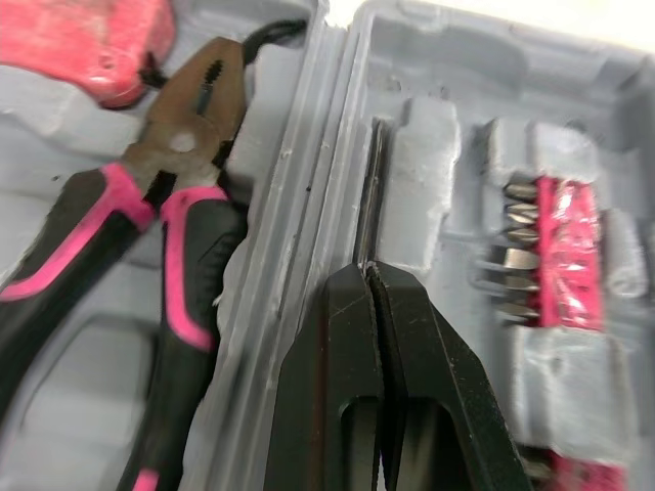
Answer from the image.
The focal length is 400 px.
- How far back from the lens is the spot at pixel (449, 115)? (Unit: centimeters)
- 13.1 cm
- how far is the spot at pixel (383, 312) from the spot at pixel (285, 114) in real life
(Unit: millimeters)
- 78 mm
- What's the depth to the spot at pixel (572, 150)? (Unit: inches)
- 5.0 in
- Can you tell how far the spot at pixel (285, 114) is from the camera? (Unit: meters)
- 0.126 m
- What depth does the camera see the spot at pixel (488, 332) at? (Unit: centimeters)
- 11.0 cm
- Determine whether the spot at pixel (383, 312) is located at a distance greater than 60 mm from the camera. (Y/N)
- Y
